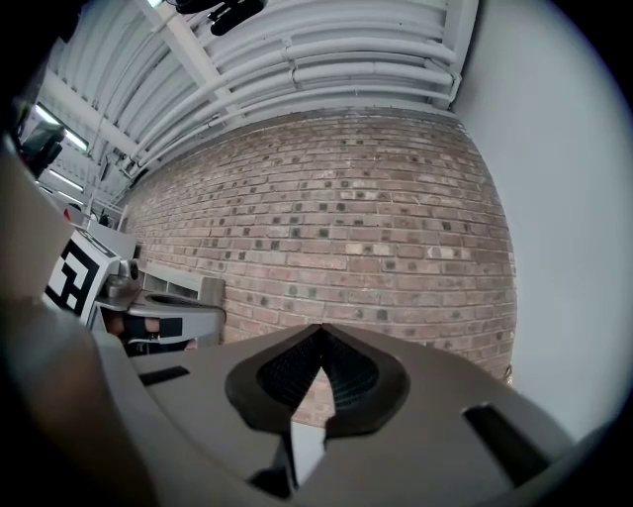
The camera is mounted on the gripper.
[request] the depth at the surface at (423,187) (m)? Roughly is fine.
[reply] 0.56 meters.
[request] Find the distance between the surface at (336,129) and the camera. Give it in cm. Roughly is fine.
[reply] 74 centimeters.
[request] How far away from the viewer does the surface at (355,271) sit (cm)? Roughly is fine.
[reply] 53 centimeters.
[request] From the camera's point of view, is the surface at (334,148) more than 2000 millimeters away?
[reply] No.
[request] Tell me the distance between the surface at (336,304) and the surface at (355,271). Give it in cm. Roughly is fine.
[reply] 14 centimeters.
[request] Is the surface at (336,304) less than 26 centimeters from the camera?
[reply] No.
